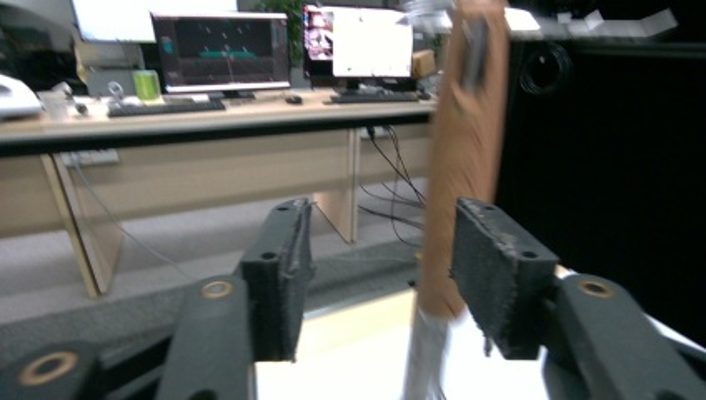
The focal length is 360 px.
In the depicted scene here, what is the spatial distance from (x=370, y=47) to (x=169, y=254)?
5.010 ft

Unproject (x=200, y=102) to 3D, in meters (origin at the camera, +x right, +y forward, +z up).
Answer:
(-0.685, 1.623, 0.442)

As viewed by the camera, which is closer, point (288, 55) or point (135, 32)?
point (288, 55)

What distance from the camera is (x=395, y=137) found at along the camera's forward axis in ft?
5.968

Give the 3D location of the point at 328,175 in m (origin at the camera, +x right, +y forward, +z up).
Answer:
(-0.120, 1.815, 0.124)

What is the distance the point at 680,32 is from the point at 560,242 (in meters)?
0.746

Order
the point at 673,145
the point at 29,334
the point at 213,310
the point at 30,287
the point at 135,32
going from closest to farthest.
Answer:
the point at 213,310 < the point at 673,145 < the point at 29,334 < the point at 30,287 < the point at 135,32

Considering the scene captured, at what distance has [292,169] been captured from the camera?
171.7 centimetres

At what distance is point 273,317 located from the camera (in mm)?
73

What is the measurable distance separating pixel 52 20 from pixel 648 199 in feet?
19.472

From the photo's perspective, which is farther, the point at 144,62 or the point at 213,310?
the point at 144,62

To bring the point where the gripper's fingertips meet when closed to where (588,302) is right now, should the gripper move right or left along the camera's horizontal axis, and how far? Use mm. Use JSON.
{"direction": "right", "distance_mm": 31}

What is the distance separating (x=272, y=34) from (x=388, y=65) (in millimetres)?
645

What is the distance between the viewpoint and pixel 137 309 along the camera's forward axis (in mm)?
1498

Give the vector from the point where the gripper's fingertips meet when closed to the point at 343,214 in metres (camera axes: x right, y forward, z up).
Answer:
(-0.060, 1.930, -0.074)

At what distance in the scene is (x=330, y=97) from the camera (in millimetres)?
1814

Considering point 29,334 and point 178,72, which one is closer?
point 29,334

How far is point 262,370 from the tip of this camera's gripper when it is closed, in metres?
0.419

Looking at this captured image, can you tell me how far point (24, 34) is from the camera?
168.48 inches

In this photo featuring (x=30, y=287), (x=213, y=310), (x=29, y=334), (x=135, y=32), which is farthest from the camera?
(x=135, y=32)

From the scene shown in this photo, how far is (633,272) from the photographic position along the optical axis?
3.797ft

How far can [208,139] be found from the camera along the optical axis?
1.020 m

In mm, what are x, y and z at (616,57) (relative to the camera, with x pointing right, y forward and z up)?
(821, 1114, 445)

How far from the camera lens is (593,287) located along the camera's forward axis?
2.65 inches

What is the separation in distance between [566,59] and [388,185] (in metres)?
1.450

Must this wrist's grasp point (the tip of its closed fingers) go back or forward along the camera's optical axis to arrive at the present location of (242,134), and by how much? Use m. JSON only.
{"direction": "forward", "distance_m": 0.942}

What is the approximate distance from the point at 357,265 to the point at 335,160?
53.8 cm
